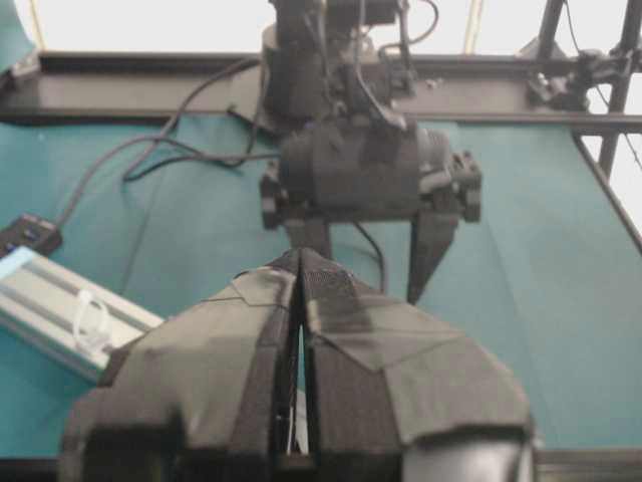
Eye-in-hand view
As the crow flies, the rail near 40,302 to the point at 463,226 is 0.390m.
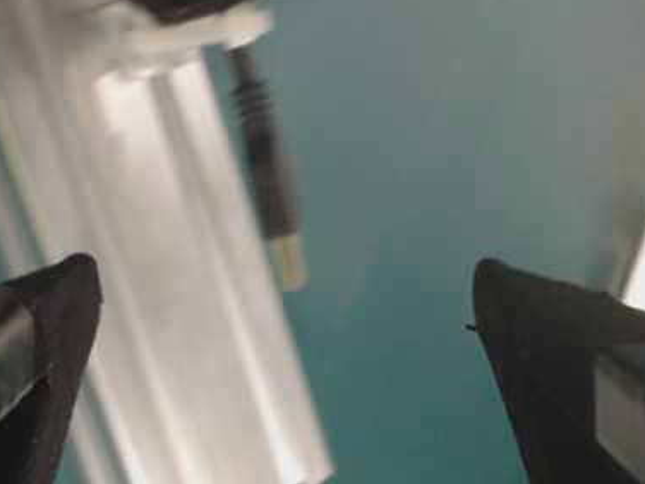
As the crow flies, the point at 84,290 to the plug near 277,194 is 0.098m.
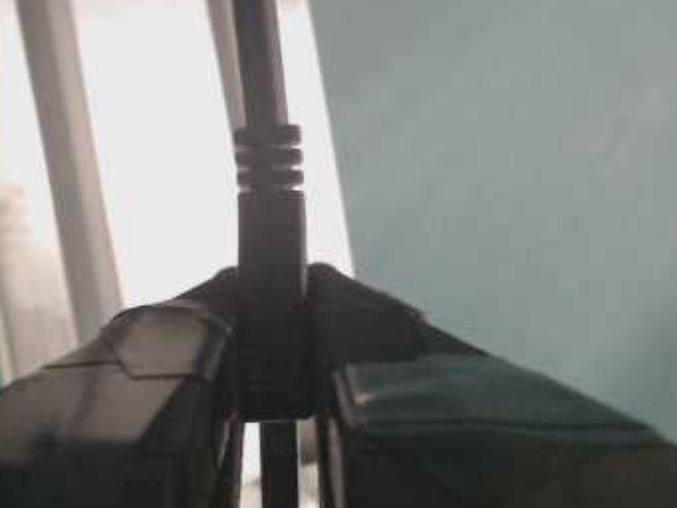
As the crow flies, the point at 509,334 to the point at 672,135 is 0.065m.
